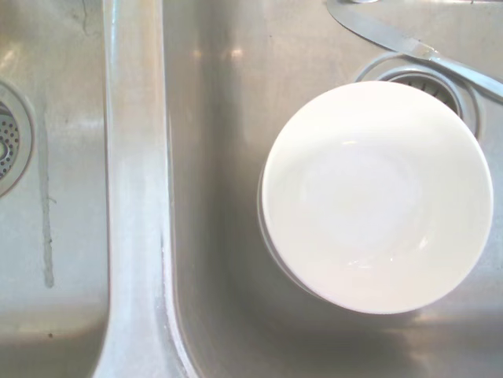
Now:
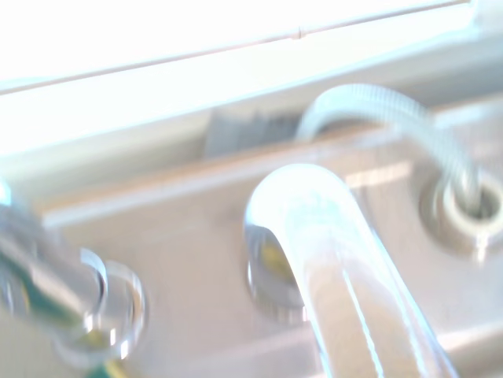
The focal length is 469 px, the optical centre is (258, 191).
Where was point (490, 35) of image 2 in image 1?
out of view
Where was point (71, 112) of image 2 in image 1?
out of view
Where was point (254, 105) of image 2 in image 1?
out of view
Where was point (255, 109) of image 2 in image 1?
out of view
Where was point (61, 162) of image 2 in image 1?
out of view
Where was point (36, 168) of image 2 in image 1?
out of view
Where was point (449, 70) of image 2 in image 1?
out of view
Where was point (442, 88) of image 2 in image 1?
out of view
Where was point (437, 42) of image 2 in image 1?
out of view
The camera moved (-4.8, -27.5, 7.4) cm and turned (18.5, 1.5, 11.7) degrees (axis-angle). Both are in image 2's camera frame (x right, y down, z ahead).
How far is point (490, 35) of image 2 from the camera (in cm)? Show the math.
Same point in image 1: out of view, so can't triangulate
Depth by eye ~ 47.5 cm
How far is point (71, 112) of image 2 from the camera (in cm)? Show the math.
Same point in image 1: out of view, so can't triangulate
Depth by eye ~ 42.4 cm
